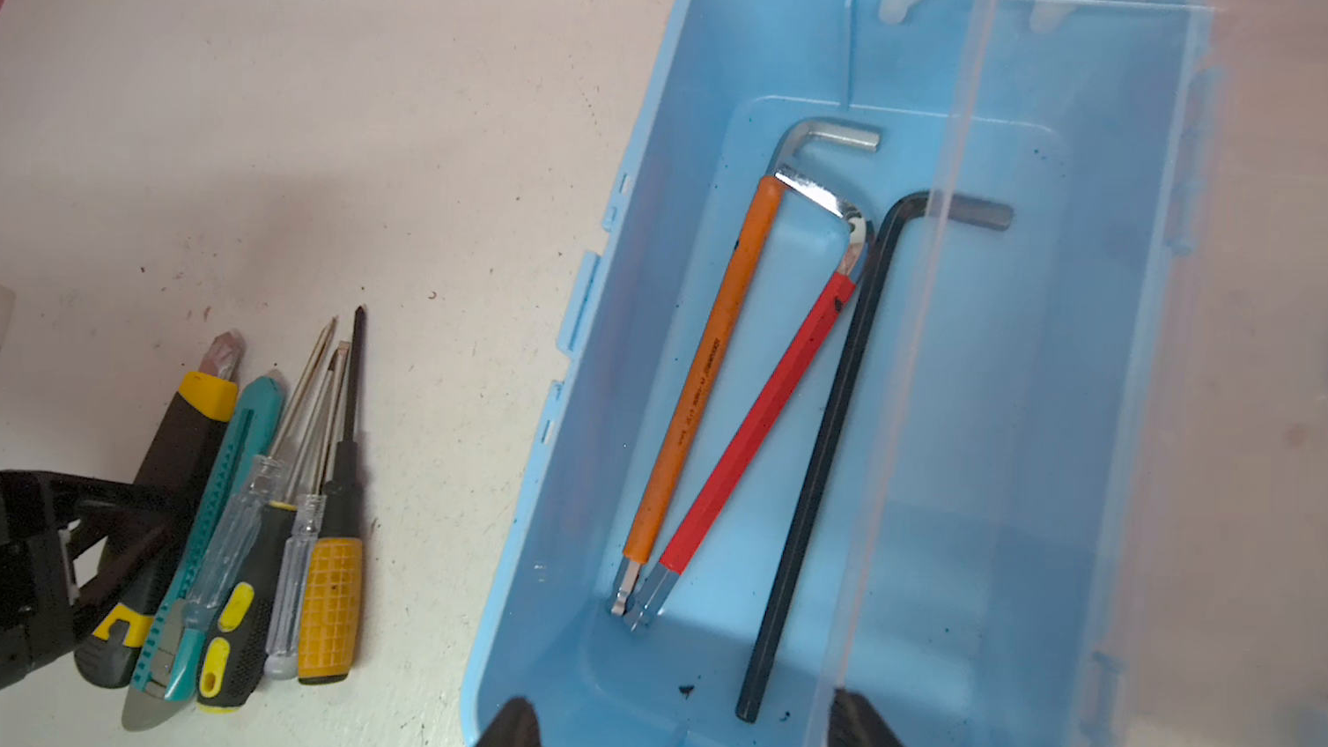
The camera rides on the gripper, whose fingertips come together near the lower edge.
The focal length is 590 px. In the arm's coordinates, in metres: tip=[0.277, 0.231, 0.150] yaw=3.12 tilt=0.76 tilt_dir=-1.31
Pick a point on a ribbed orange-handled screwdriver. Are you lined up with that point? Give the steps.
Ribbed orange-handled screwdriver: at (328, 632)
Where the gripper would land, going straight down: (759, 632)
Gap right in the picture: about -0.180 m
Gap up in the picture: about -0.003 m
Picture right, in the arm's axes = (cos(yaw), sin(yaw)) = (cos(3.12), sin(3.12)) = (-1.000, 0.022)
Picture up, in the arm's axes = (-sin(yaw), cos(yaw)) = (-0.022, -1.000)
Move = gap right * picture right + gap up * picture up = -0.180 * (-1.000, 0.022) + (-0.003) * (-0.022, -1.000) = (0.180, -0.001) m
New position = tip + move = (0.277, 0.231) + (0.180, -0.001) = (0.457, 0.230) m
Length of the move = sqrt(0.180^2 + (-0.001)^2) = 0.180 m
Lined up (within 0.02 m)? 0.180 >= 0.02, so no
